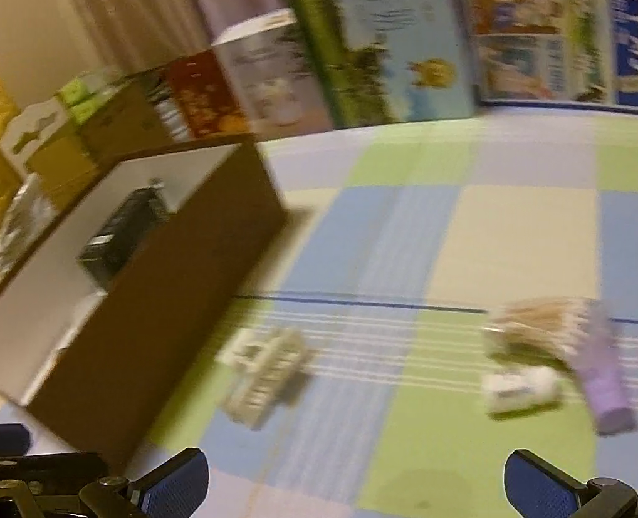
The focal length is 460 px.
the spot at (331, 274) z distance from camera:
0.45m
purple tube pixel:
(606, 391)
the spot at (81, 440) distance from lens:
0.31m
